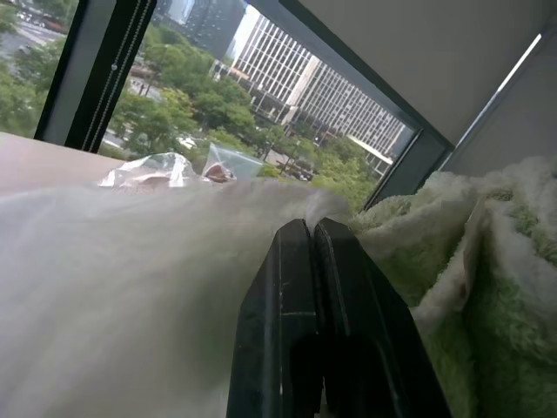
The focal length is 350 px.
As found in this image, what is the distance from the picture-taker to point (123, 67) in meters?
0.777

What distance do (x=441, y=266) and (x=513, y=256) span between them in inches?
0.75

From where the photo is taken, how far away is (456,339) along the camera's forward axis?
8.9 centimetres

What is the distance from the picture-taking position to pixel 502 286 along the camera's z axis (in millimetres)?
83

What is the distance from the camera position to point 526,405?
0.082 meters

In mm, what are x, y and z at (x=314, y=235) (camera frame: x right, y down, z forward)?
(9, 6, 89)

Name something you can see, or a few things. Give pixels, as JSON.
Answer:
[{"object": "white drawstring bag", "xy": [112, 286]}]

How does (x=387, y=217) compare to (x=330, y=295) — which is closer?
(x=330, y=295)

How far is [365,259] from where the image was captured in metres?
0.074

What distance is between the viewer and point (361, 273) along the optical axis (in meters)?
0.070

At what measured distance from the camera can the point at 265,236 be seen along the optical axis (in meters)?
0.107

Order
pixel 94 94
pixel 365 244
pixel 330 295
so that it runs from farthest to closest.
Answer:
pixel 94 94
pixel 365 244
pixel 330 295

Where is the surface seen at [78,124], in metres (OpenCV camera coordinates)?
(-0.467, -0.202, 0.792)

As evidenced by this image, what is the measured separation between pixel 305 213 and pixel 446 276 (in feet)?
0.139

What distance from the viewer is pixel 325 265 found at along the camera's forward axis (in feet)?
0.242

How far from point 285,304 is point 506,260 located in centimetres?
5.8

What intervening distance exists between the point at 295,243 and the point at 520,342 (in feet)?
0.183

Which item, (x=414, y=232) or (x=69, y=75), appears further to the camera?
(x=69, y=75)
